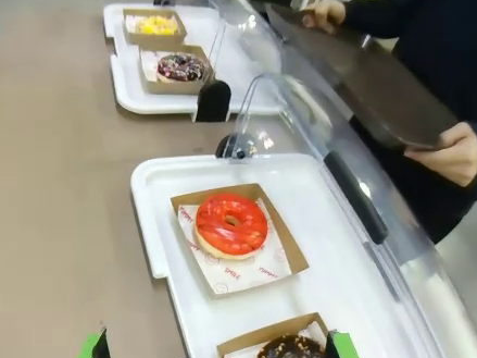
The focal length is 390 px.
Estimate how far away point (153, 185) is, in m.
0.515
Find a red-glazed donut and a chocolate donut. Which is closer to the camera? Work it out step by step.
Red-glazed donut: pixel (231, 223), depth ~ 49.7 cm
Chocolate donut: pixel (289, 354), depth ~ 38.7 cm
Depths: 38.7 < 49.7
Answer: chocolate donut
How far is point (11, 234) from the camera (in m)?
0.445
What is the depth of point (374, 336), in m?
0.452
